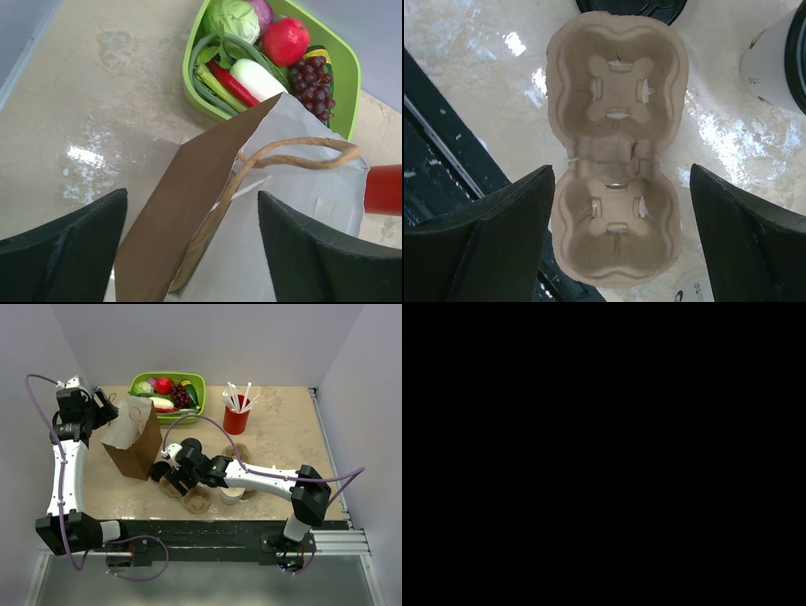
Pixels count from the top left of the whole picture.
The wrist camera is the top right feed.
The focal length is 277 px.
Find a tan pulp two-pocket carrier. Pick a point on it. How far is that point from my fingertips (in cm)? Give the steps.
Where the fingertips would meet: at (621, 171), depth ≈ 14.9 cm
Tan pulp two-pocket carrier: at (615, 106), depth ≈ 24.9 cm
Ahead = object depth - fingertip depth = 24.9 - 14.9 = 10.0 cm
Right of the fingertips ≈ -0.6 cm
Down from the fingertips ≈ -4.7 cm
Total distance = √(ahead² + right² + down²) = √(10.0² + (-0.6)² + (-4.7)²) = 11.1 cm
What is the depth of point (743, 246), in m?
0.082
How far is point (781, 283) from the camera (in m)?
0.065
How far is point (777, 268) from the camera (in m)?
0.064
